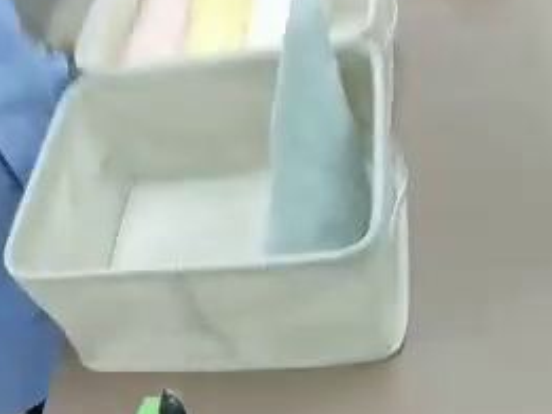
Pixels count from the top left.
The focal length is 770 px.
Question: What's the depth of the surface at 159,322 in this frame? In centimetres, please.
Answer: Close to 56.4 centimetres.

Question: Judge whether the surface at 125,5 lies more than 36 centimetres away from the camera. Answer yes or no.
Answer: Yes

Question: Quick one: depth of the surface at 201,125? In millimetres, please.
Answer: 706 millimetres, roughly.

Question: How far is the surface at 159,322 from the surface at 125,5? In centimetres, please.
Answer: Looks like 38.5 centimetres.

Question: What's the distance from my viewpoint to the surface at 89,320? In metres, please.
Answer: Estimated at 0.578 metres.

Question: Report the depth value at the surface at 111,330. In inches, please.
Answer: The surface at 111,330 sits about 23.1 inches away.

